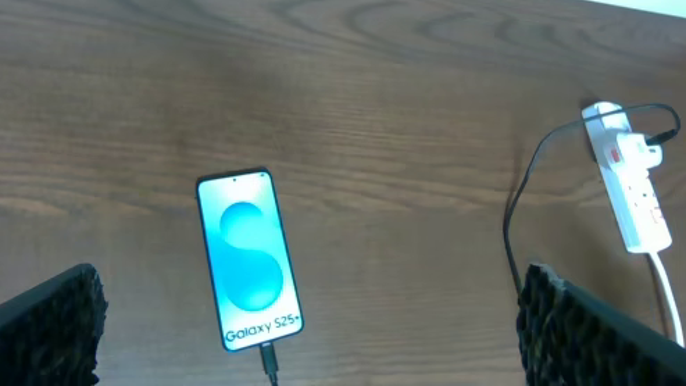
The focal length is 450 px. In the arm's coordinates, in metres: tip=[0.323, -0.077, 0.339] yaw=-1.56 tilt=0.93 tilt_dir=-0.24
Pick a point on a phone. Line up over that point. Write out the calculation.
Phone: pixel (250, 265)
Spot straight below the gripper: (192, 331)
Offset right in the picture ≈ 0.046 m
Offset up in the picture ≈ 0.058 m
Picture right, in the arm's axes = (cos(yaw), sin(yaw)) = (cos(-1.56), sin(-1.56)) = (0.011, -1.000)
Picture up, in the arm's axes = (-sin(yaw), cos(yaw)) = (1.000, 0.011)
Move = offset right * picture right + offset up * picture up = 0.046 * (0.011, -1.000) + 0.058 * (1.000, 0.011) = (0.059, -0.045) m
New position = tip + move = (0.323, -0.077) + (0.059, -0.045) = (0.382, -0.122) m
Distance to move = sqrt(0.059^2 + (-0.045)^2) = 0.074 m
Lined up already (within 0.02 m)? 0.074 >= 0.02, so no
